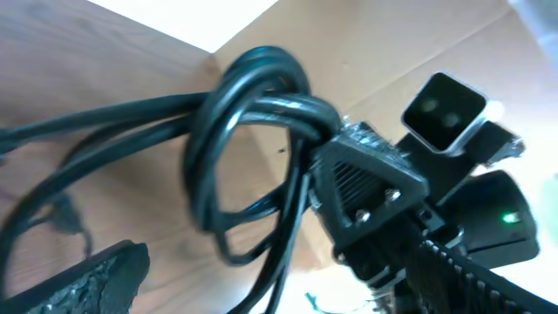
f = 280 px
Q1. distance camera the point at [520, 213]
Give it in millimetres. Leave out the unit.
A1. 194

Q2. depth of the point at [243, 200]
Give it in millimetres. Leave out the unit.
A2. 712

Q3. Report the depth value at the point at [299, 295]. Give it in millimetres. Leave out the unit.
A3. 719

Q4. How far would I have to move to get from the point at [51, 107] to the point at [528, 245] in a straight line, in millimetres? Leave out the unit.
A4. 563

Q5. Please tell me the depth of the point at [528, 245] as seen from the camera. Give it in millimetres. Leave out the unit.
A5. 200

Q6. Tell me how far into the scene the point at [426, 297] sits, measured from the camera. Give it in millimetres. Leave out the unit.
A6. 86

Q7. Estimate how far from the lens the point at [456, 44] is. Give it in millimetres. Leave out the unit.
A7. 742

Q8. What distance separates the point at [51, 107] from the camera, in millimetres? Leave out the unit.
A8. 403

